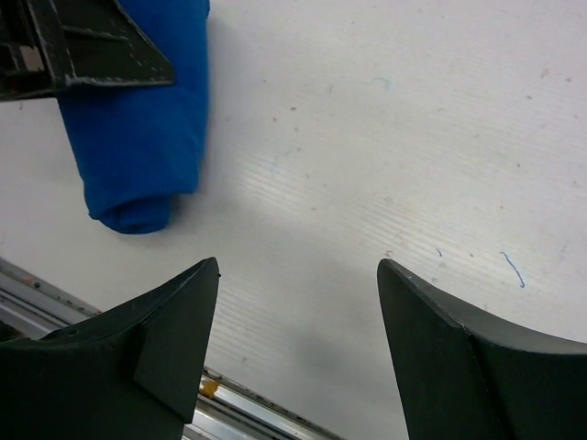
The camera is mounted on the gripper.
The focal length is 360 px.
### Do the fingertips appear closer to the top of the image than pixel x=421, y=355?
Yes.

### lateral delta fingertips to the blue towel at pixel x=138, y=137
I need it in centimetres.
With respect to the gripper tips, the lateral displacement of the blue towel at pixel x=138, y=137 is 9.1 centimetres to the left.

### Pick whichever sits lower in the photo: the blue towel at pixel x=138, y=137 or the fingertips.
The fingertips are lower in the photo.

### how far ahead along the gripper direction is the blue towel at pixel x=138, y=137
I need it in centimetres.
Along where the gripper points, the separation between its tips and the blue towel at pixel x=138, y=137 is 8.7 centimetres.

